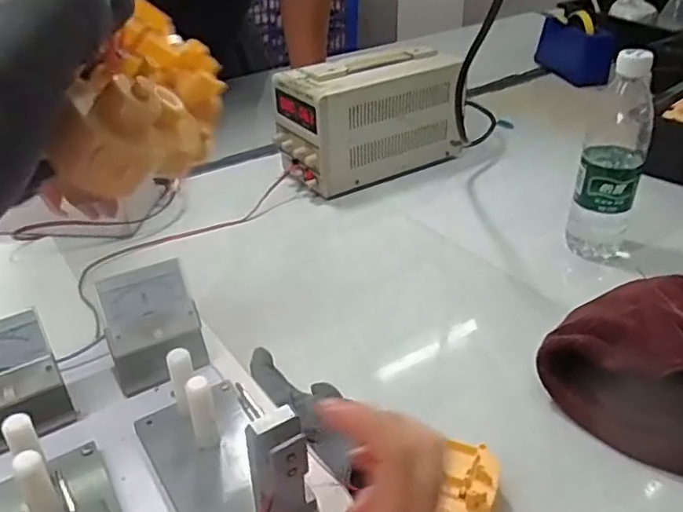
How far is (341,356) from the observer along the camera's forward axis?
57.6cm

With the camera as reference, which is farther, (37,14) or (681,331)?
(681,331)

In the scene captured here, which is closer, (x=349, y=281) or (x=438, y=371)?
(x=438, y=371)

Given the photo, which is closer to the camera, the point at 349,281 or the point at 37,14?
the point at 37,14

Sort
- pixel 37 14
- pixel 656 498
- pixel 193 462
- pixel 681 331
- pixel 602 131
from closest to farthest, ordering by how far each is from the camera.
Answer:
1. pixel 37 14
2. pixel 193 462
3. pixel 656 498
4. pixel 681 331
5. pixel 602 131

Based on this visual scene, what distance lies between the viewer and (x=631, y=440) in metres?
0.47

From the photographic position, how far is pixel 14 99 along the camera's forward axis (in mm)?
140

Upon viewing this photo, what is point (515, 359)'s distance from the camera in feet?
1.85

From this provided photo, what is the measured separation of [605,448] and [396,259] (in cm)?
30.3

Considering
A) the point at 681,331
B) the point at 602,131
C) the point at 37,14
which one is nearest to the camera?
the point at 37,14

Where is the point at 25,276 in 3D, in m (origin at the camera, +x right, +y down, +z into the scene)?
(-0.363, 0.023, 0.689)

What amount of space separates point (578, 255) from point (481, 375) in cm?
24.7

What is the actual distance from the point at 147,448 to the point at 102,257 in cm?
38.6

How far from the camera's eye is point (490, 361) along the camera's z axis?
564 mm

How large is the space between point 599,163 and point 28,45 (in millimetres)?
640

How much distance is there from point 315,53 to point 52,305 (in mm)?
670

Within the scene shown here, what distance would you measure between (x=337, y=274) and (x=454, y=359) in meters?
0.18

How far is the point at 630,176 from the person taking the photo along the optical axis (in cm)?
63.7

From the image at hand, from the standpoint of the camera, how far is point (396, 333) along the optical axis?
23.74 inches

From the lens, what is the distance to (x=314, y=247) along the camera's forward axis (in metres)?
0.73

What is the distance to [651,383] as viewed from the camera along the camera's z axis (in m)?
0.48

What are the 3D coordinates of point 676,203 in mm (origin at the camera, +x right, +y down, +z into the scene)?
(457, -71, 819)

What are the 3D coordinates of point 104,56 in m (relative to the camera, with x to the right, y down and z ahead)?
(-0.073, -0.061, 0.184)
